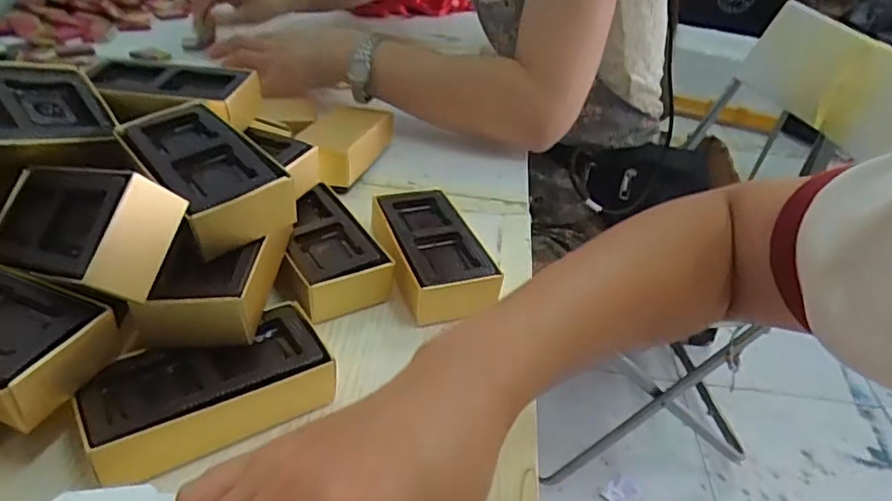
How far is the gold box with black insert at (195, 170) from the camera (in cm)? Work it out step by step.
Edge pixels: (172, 108), (262, 237)
Real span ≈ 9.1 cm
Span in pixels = √((262 − 172)² + (237 − 108)²) = 157 px
Focal length ≈ 610 px
Depth = focal length × real span ÷ span in pixels = 610 × 9.1 ÷ 157 = 35.4 cm
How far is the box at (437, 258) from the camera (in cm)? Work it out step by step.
Edge pixels: (405, 191), (468, 316)
Real span ≈ 9.6 cm
Span in pixels = √((468 − 405)² + (316 − 191)²) = 140 px
Depth = focal length × real span ÷ span in pixels = 610 × 9.6 ÷ 140 = 41.8 cm
